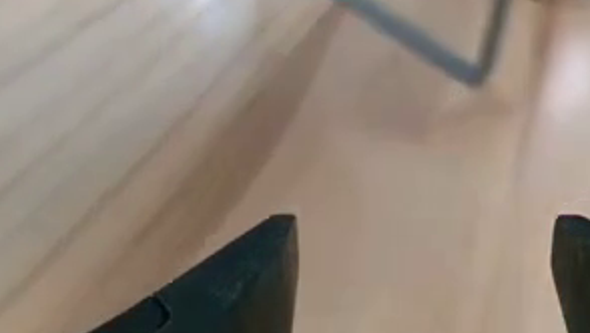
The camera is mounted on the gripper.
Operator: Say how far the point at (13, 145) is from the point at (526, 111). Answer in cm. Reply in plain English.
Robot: The Euclidean distance from the point at (13, 145) to the point at (526, 111) measures 25.7 cm.
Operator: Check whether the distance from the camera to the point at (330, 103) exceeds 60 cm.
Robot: No.
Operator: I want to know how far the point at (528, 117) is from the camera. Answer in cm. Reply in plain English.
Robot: The camera sees the point at (528, 117) at a depth of 34.2 cm.
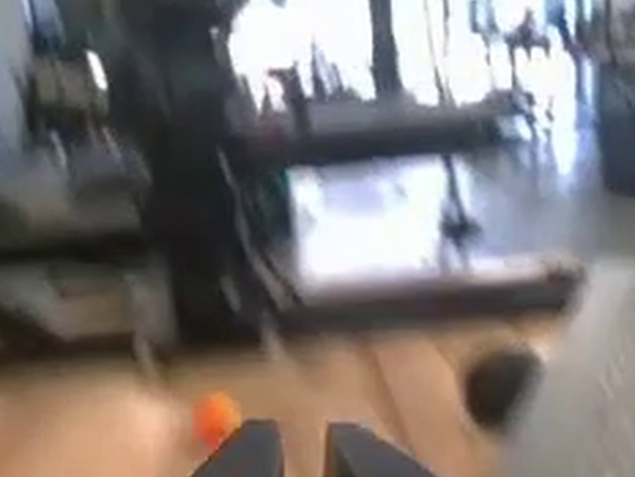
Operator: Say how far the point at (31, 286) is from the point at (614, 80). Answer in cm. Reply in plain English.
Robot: The Euclidean distance from the point at (31, 286) to the point at (614, 80) measures 494.8 cm.
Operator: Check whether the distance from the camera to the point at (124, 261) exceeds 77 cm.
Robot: Yes.
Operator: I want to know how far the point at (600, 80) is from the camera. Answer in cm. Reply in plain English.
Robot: The camera sees the point at (600, 80) at a depth of 546.4 cm.
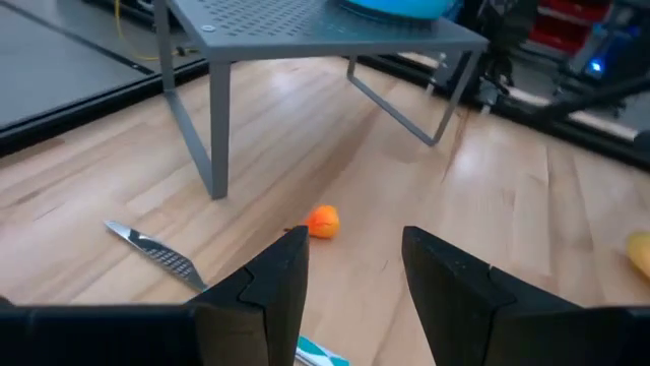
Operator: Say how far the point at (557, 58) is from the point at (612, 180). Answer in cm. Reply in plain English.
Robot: The Euclidean distance from the point at (557, 58) to the point at (612, 180) measures 364.9 cm.
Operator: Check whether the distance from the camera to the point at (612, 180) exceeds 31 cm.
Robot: Yes.
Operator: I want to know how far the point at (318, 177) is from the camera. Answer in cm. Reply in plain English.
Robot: The camera sees the point at (318, 177) at a depth of 37.8 cm.
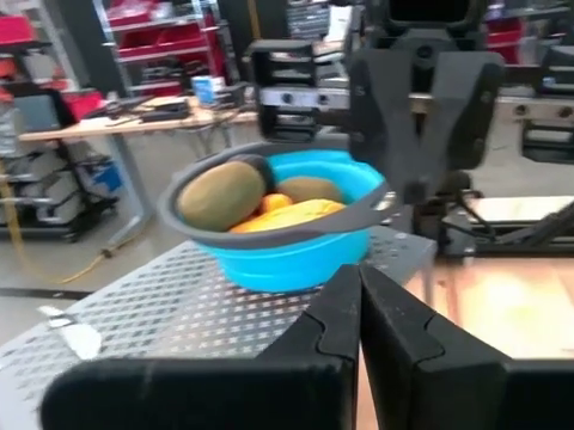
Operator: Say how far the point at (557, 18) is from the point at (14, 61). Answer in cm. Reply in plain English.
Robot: The Euclidean distance from the point at (557, 18) to the point at (14, 61) measures 388.3 cm.
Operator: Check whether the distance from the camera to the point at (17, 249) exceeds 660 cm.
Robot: No.
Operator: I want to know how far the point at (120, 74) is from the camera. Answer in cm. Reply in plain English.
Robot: The camera sees the point at (120, 74) at a depth of 490.1 cm.
